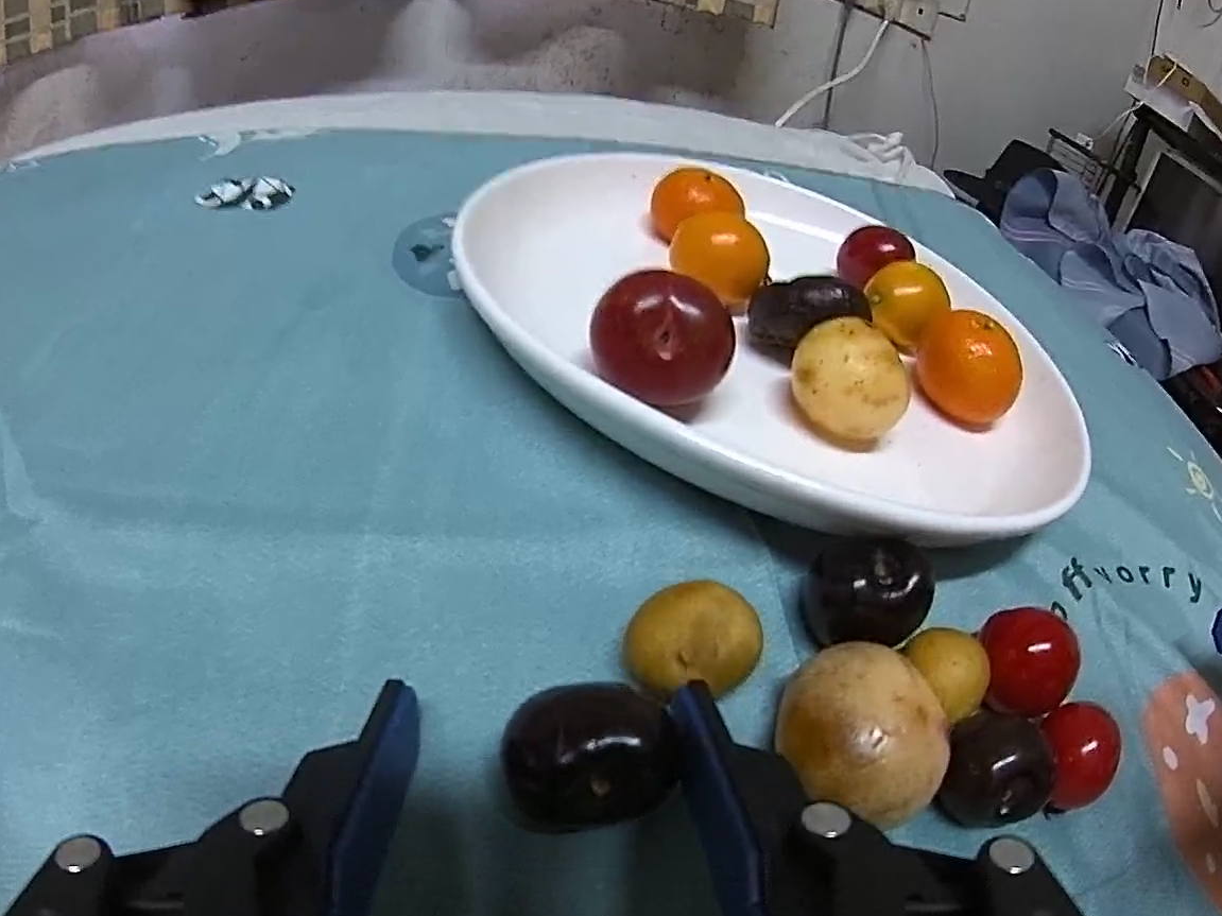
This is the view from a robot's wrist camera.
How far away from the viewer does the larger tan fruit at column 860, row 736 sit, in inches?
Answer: ~4.3 inches
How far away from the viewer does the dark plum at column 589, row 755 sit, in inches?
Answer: ~4.1 inches
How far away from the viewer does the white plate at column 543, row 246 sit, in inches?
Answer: ~9.7 inches
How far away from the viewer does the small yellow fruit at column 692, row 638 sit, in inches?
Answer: ~4.9 inches
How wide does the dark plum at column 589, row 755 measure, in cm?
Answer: ~3.0 centimetres
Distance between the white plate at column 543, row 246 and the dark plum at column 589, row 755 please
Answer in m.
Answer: ~0.208 metres
